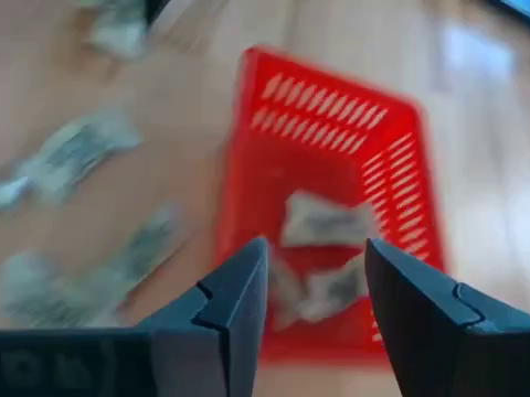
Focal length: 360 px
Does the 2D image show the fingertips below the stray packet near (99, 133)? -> yes
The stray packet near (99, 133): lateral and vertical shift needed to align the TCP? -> 4.4 inches to the left, then 0.8 inches up
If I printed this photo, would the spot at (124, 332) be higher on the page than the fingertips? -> no
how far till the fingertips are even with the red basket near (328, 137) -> about 5.4 inches
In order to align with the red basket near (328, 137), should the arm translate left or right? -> right
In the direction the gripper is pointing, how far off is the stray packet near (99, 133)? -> about 3.6 inches
